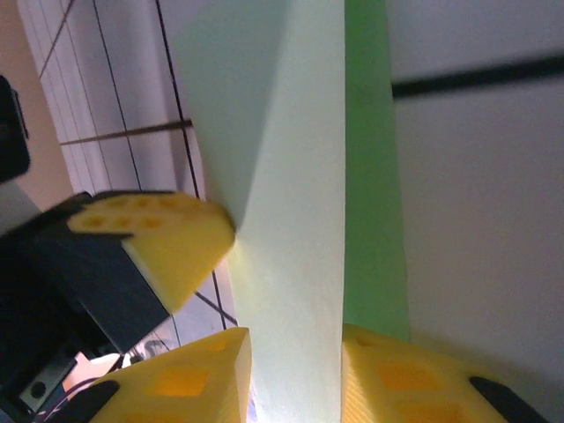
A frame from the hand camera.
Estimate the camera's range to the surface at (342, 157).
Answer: Depth: 0.089m.
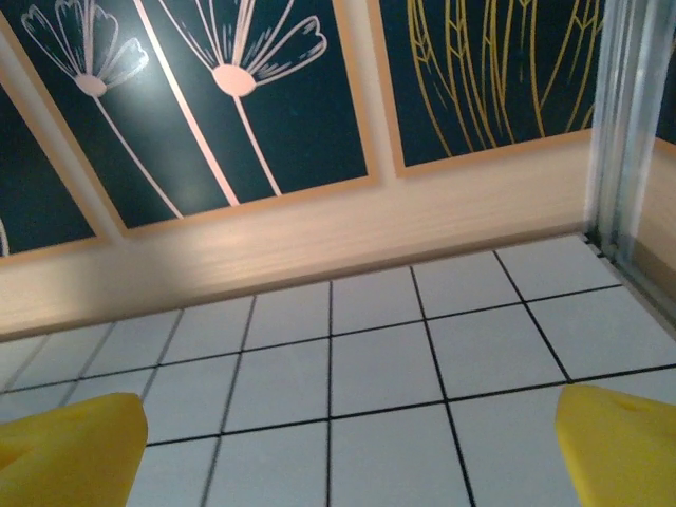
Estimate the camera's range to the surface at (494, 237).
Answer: Depth: 0.528m.
